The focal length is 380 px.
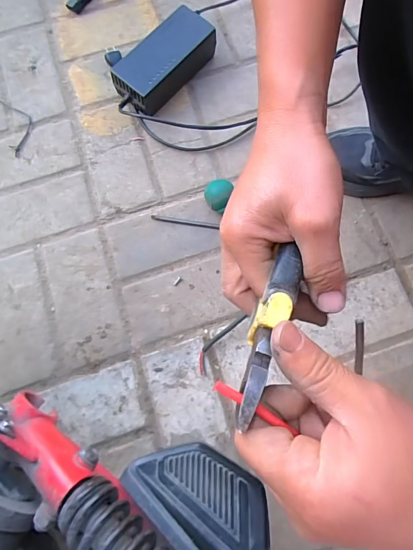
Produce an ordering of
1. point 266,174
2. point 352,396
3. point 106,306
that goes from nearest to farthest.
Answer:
point 352,396
point 266,174
point 106,306

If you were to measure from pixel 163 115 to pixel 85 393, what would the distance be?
1.410ft

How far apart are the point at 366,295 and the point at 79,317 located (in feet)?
1.35

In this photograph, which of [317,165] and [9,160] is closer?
[317,165]

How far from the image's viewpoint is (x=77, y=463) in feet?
1.12

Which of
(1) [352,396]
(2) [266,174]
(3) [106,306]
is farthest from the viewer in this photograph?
(3) [106,306]

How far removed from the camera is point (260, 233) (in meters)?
0.21

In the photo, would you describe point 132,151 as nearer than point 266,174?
No

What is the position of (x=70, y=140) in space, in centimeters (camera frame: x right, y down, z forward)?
(-22.1, -22.1, 59.6)

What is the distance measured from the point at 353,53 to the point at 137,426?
0.65 m

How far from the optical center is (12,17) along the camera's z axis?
625 millimetres

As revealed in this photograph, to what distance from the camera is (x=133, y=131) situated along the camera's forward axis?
59.1 centimetres

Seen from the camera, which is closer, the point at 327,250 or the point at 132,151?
the point at 327,250

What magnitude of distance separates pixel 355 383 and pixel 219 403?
373 mm

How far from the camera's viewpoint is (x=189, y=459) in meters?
0.38

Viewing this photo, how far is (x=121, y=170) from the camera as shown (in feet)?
1.92

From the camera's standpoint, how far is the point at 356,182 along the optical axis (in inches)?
21.30

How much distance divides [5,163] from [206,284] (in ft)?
1.23

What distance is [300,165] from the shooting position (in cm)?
20.5

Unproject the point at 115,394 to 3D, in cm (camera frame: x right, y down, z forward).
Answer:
(-12.2, 15.6, 54.7)

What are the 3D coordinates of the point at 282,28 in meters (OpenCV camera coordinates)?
(0.046, -0.148, 0.207)

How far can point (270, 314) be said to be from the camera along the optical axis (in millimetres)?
203
